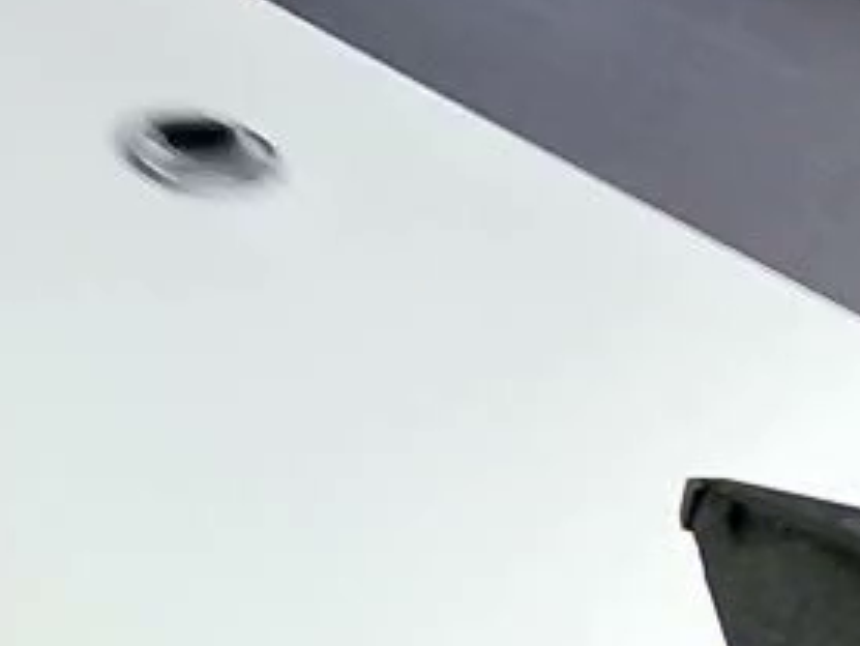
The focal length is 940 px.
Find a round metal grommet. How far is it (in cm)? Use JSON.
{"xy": [187, 150], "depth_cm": 32.9}
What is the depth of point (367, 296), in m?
0.292
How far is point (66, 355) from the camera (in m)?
0.249
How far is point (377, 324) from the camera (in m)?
0.283
